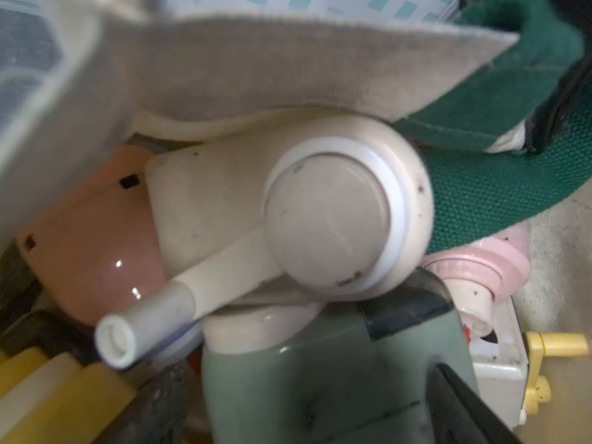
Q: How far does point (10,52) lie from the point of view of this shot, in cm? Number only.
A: 27.4
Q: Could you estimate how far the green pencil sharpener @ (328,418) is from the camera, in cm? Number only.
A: 9.9
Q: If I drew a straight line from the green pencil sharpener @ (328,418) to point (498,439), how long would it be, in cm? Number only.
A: 4.7
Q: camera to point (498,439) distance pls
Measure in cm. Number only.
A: 6.5
